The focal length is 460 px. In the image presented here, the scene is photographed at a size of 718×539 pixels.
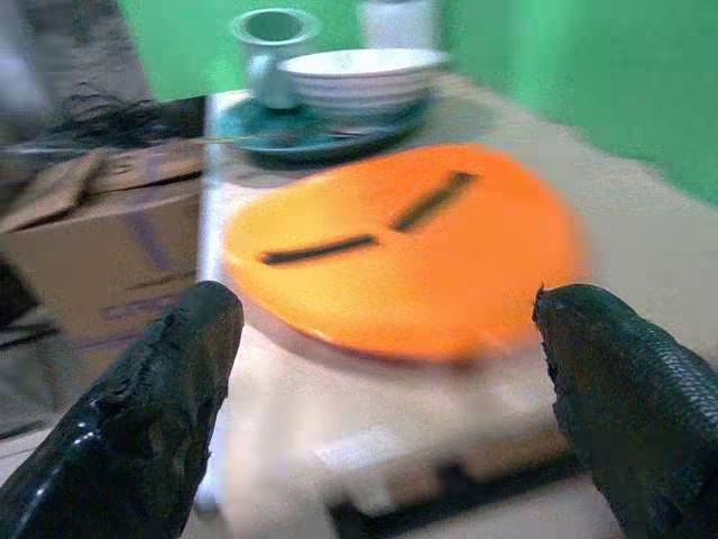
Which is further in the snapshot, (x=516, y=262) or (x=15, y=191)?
(x=15, y=191)

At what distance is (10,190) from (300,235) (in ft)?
2.843

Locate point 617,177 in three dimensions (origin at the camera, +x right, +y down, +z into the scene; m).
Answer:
(0.190, -0.063, 0.328)

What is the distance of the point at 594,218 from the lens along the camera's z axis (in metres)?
0.291

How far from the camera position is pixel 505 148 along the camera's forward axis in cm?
39.1

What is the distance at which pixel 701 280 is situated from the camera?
23.4cm

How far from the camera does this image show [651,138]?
32.4 cm

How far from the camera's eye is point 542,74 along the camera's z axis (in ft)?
1.378

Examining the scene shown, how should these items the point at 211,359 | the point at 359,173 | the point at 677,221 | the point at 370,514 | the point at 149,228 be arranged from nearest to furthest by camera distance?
the point at 211,359, the point at 370,514, the point at 677,221, the point at 359,173, the point at 149,228

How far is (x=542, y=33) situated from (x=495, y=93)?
101 mm

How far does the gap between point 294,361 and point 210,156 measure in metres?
0.318

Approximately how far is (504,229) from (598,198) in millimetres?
80

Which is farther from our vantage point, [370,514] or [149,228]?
[149,228]

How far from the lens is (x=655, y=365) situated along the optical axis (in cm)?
6.6

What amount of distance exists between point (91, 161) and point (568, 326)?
41.40 inches

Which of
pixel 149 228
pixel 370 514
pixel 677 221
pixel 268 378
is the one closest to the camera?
pixel 370 514

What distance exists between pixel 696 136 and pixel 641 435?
30.6cm

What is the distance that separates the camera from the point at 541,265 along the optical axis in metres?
0.250

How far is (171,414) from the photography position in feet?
0.217

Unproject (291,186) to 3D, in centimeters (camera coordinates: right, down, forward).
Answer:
(-5.3, -6.2, 35.9)

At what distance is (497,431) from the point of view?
0.595 ft

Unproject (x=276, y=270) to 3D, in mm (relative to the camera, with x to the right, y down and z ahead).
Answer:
(-50, 3, 282)

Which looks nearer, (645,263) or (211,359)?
(211,359)
